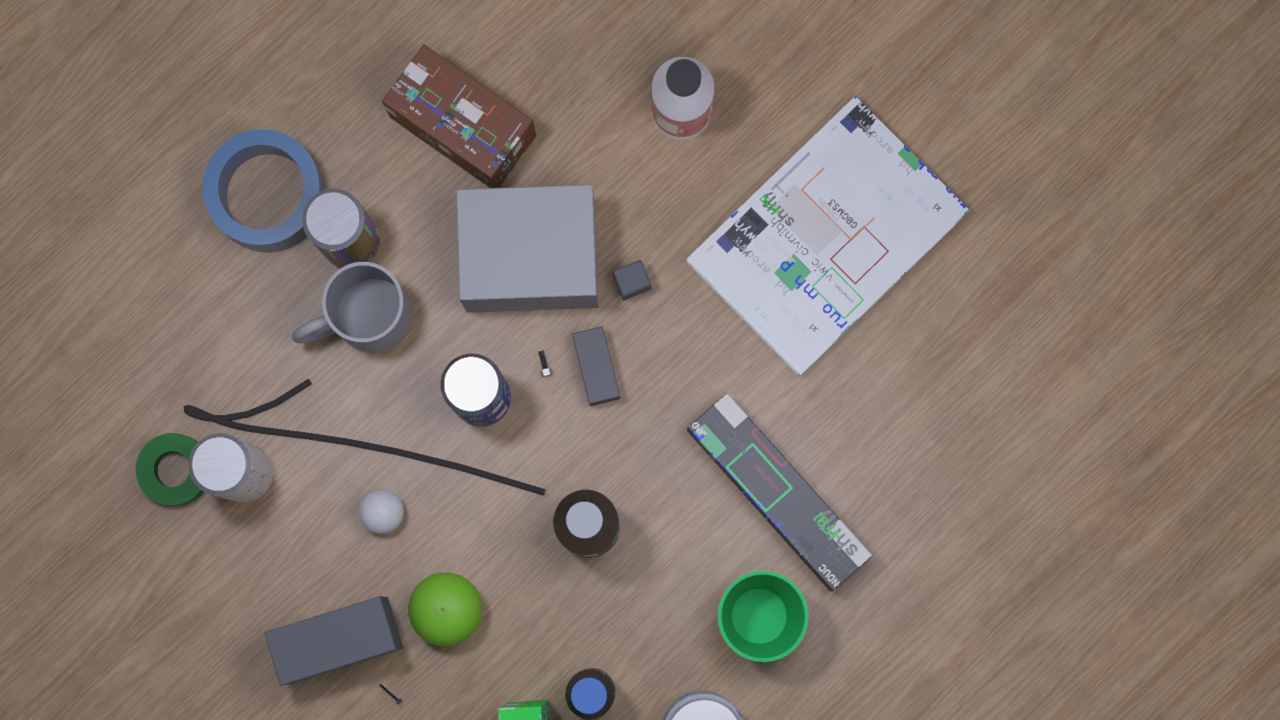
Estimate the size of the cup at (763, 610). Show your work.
Real span ≈ 7.8 cm
Opposite edges: (763, 571), (763, 661)
Span in the image = 661 - 571 = 90 px
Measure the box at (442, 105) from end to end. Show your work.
Real span ≈ 12.7 cm
Opposite edges: (400, 76), (519, 159)
Span in the image = √((519 - 400)² + (159 - 76)²) = 145 px
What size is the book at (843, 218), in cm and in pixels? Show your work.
Real span ≈ 21.4 cm
Opposite edges: (742, 318), (911, 153)
Span in the image = √((911 - 742)² + (318 - 153)²) = 236 px
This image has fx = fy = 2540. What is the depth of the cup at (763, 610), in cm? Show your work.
Distance = focal length · real span / span in the image = 2540 · 7.8 / 90 = 220.1 cm
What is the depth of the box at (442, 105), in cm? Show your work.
Distance = focal length · real span / span in the image = 2540 · 12.7 / 145 = 222.5 cm
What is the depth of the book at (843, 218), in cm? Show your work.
Distance = focal length · real span / span in the image = 2540 · 21.4 / 236 = 230.3 cm
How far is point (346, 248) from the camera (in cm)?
216.5
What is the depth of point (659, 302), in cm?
228.5
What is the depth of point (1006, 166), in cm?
229.7
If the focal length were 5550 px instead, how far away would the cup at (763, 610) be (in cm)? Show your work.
Distance = focal length · real span / span in the image = 5550 · 7.8 / 90 = 481.0 cm
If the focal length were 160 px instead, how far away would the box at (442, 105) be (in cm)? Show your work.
Distance = focal length · real span / span in the image = 160 · 12.7 / 145 = 14.0 cm
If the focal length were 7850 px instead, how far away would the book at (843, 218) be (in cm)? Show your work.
Distance = focal length · real span / span in the image = 7850 · 21.4 / 236 = 711.8 cm
